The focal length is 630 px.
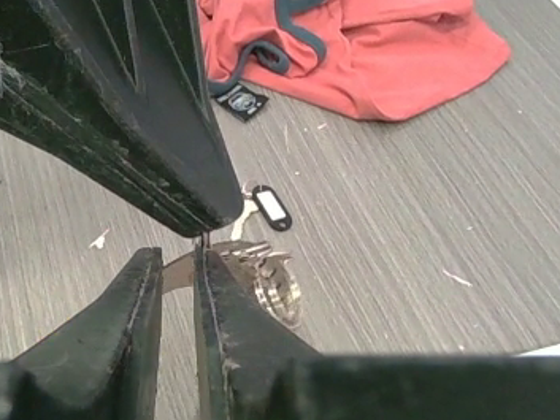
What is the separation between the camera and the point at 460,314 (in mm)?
513

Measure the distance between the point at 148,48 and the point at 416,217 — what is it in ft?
1.50

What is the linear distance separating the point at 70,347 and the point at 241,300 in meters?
0.03

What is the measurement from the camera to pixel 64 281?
462 millimetres

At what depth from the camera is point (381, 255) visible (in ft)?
1.75

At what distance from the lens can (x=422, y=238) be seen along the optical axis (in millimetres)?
551

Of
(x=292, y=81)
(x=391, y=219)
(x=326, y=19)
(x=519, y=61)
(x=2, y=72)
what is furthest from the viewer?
(x=519, y=61)

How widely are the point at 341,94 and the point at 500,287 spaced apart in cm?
22.6

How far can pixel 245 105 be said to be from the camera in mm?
601

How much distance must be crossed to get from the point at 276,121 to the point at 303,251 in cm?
14.6

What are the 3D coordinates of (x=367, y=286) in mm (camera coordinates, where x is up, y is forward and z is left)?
(-60, 513, -68)

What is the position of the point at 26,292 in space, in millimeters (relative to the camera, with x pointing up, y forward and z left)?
(-63, 451, 191)

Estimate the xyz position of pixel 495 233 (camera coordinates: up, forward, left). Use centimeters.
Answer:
(-2.0, 56.9, -18.3)

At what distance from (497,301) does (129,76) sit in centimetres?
46.5

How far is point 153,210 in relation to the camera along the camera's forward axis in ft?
0.43

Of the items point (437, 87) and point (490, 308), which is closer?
point (490, 308)

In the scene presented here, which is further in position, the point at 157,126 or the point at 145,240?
the point at 145,240

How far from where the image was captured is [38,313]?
443 mm

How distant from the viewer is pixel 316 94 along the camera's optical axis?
2.026 feet

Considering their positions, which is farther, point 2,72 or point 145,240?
point 145,240

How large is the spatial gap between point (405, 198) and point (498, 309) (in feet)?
0.39

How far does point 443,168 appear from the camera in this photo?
0.60 meters

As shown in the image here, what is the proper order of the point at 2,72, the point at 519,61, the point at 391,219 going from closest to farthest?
the point at 2,72 → the point at 391,219 → the point at 519,61
